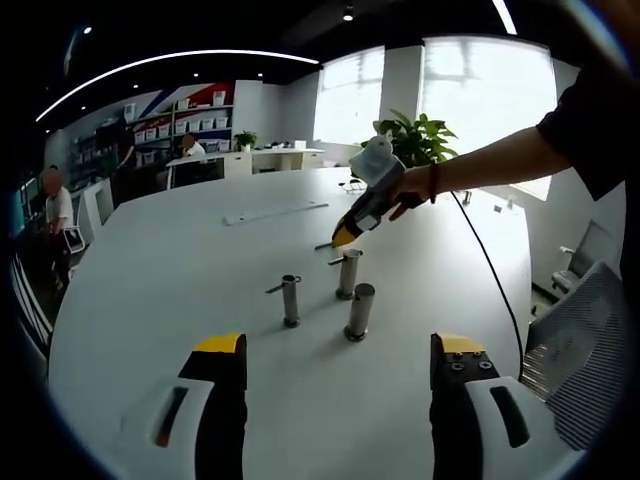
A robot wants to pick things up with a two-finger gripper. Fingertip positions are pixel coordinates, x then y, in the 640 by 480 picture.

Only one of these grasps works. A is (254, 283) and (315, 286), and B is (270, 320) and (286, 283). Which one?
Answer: B

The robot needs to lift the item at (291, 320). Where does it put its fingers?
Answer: [[262, 309], [307, 289]]

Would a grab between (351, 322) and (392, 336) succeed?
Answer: No

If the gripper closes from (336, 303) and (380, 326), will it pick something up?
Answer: Yes

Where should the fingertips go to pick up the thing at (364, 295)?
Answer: [[328, 306], [390, 318]]

